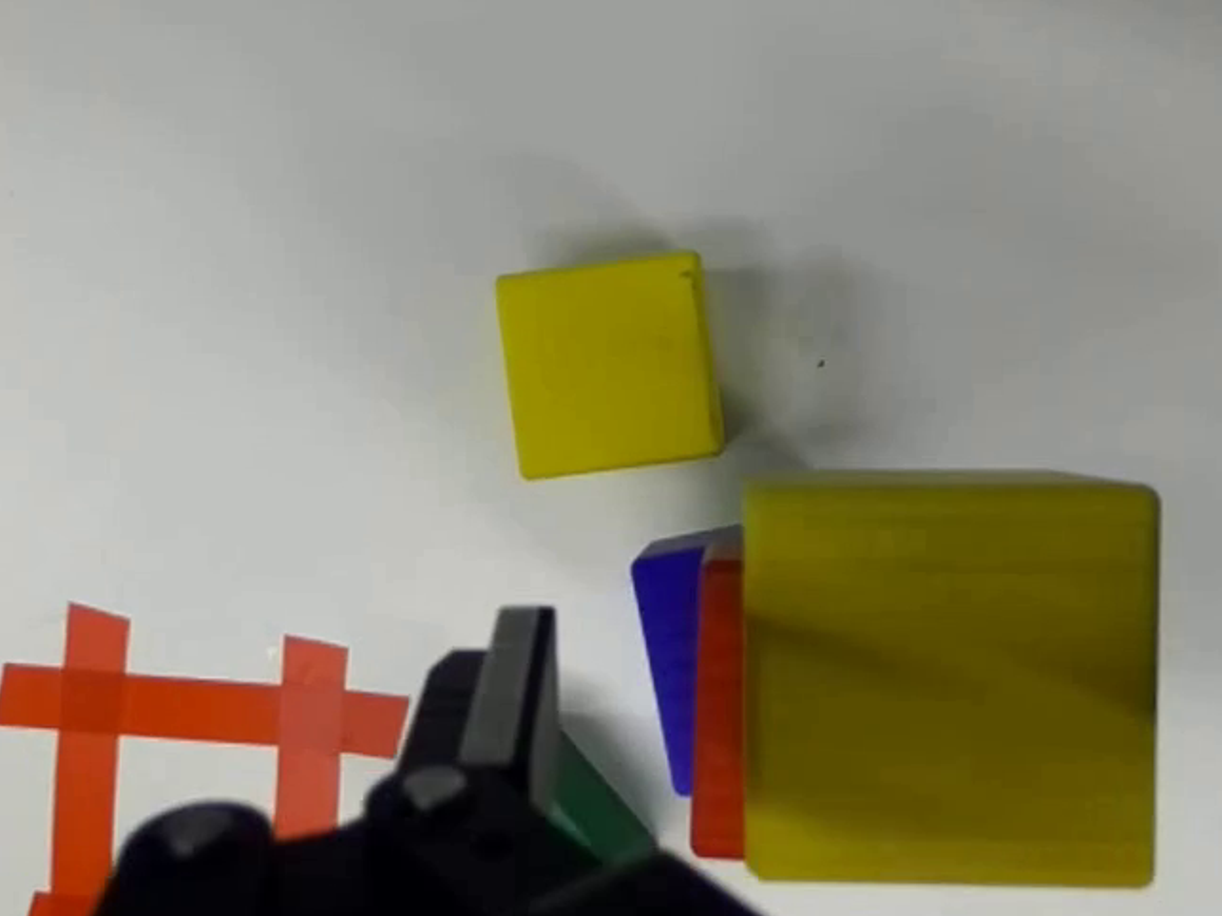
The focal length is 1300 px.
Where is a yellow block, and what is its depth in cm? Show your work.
Position in the image: (949, 588)
Opposite edges: (746, 673), (1154, 681)
Size in the image = sqrt((1154 - 746)**2 + (681 - 673)**2) = 408 px
Real size ~ 4.9 cm
Depth = focal length * real size / size in the image = 1300 * 4.9 / 408 = 15.6 cm
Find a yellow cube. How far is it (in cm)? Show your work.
Position in the image: (603, 327)
Opposite edges: (597, 265), (623, 467)
Size in the image = sqrt((623 - 597)**2 + (467 - 265)**2) = 204 px
Real size ~ 4.8 cm
Depth = focal length * real size / size in the image = 1300 * 4.8 / 204 = 30.6 cm
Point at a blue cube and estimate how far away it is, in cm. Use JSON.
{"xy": [671, 559], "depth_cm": 25.9}
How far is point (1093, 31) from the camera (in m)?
0.345
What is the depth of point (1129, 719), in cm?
15.7
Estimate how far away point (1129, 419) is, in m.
0.349
